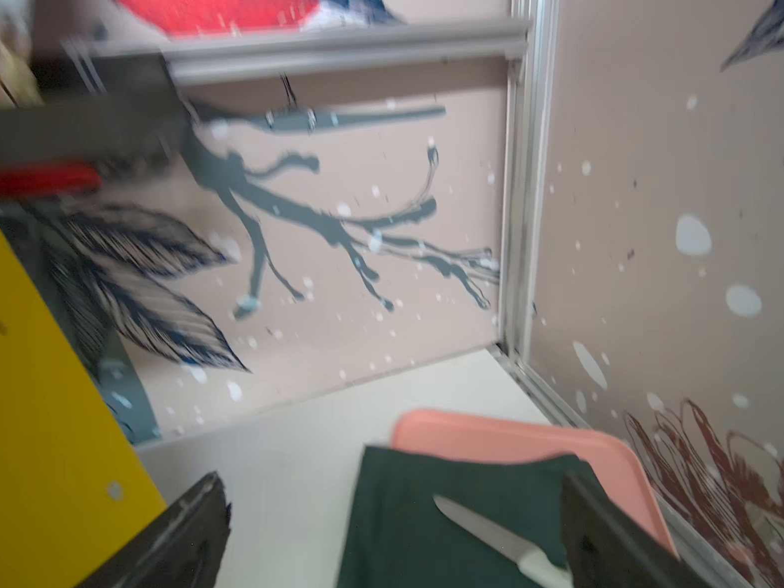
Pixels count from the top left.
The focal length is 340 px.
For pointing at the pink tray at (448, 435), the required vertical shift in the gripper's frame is down.
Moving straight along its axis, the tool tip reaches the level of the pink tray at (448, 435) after 24 centimeters.
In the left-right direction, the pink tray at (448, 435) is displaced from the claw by 7 centimeters to the right.
